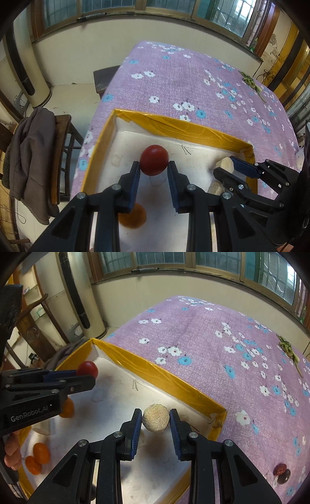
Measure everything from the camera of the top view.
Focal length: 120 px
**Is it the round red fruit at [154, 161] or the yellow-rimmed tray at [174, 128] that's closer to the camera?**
That's the round red fruit.

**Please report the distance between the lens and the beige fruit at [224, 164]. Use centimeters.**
That's 13.8cm.

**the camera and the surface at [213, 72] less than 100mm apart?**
no

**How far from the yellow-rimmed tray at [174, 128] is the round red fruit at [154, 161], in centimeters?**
6.1cm or so.

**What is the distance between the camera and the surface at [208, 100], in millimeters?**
243mm or so.

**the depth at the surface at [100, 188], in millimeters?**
Somewhere near 123mm.

